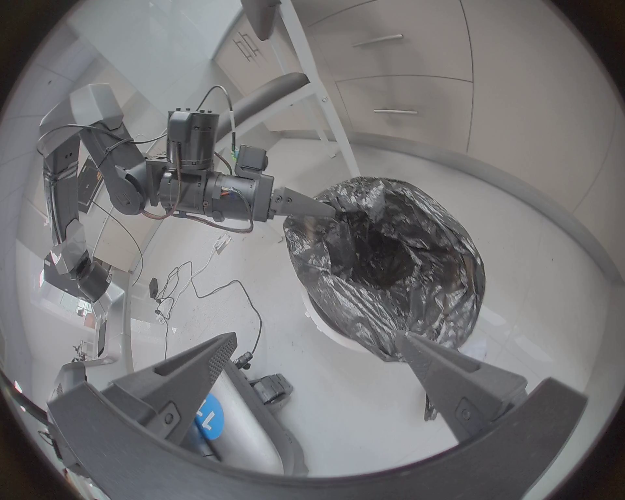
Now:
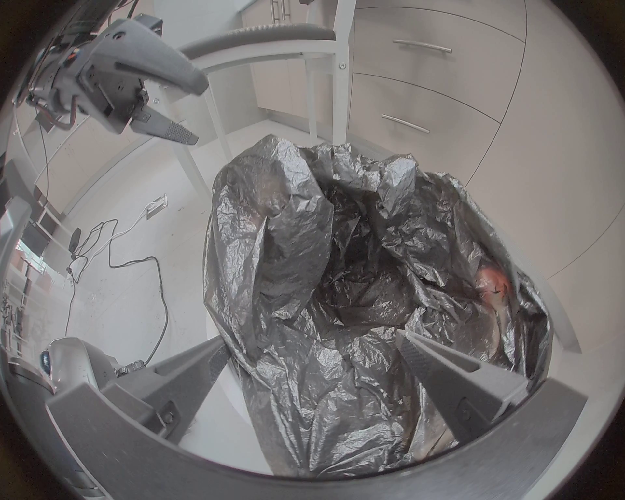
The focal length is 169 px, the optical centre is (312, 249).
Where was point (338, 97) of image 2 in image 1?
[332, 124]
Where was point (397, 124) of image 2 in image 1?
[390, 114]
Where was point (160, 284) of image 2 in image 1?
[247, 298]
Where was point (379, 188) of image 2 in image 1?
[365, 210]
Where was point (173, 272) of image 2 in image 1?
[255, 286]
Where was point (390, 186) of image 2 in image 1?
[369, 208]
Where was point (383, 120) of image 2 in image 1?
[378, 114]
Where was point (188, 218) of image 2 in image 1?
[253, 244]
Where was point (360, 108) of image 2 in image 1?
[355, 110]
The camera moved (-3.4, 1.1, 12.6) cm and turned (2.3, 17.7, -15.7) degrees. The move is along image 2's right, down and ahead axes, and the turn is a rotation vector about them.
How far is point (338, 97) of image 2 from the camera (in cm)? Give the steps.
Same point in image 1: (332, 124)
Lens distortion: too large to triangulate
Estimated depth: about 26.7 cm
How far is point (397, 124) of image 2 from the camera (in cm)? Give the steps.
Same point in image 1: (390, 114)
Lens distortion: too large to triangulate
Estimated depth: about 39.9 cm
